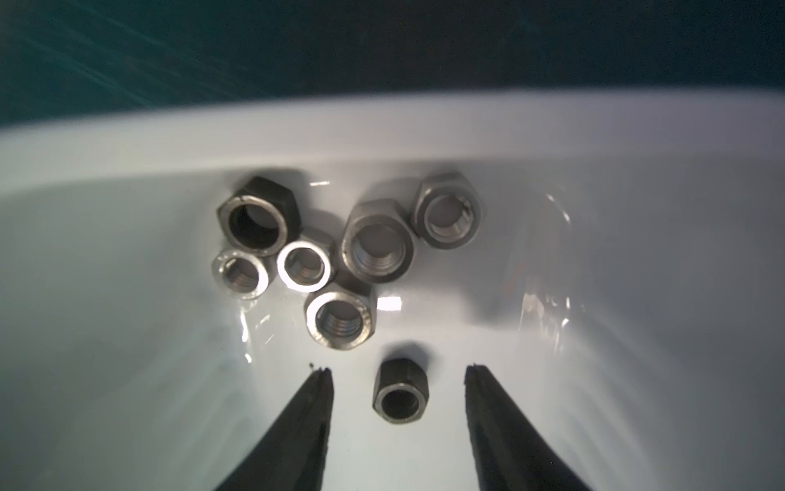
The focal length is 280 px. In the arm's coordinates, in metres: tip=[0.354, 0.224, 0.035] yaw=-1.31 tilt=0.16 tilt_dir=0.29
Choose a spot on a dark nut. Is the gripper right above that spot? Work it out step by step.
Dark nut: at (402, 395)
Spot straight below the gripper: (392, 373)
Offset right in the image ≈ 0.004 m
Offset up in the image ≈ -0.011 m
Image right, in the arm's axes = (cos(yaw), sin(yaw)) = (cos(-1.31), sin(-1.31)) = (0.258, -0.966)
Image up, in the arm's axes = (-sin(yaw), cos(yaw)) = (0.966, 0.258)
Move = offset right × image right + offset up × image up = 0.004 × (0.258, -0.966) + (-0.011) × (0.966, 0.258) = (-0.010, -0.007) m
New position = tip + move = (0.354, 0.224) + (-0.010, -0.007) = (0.344, 0.217) m
Length of the move = √((-0.010)² + (-0.007)²) = 0.012 m
Lined up (within 0.02 m)? 0.012 < 0.02, so yes
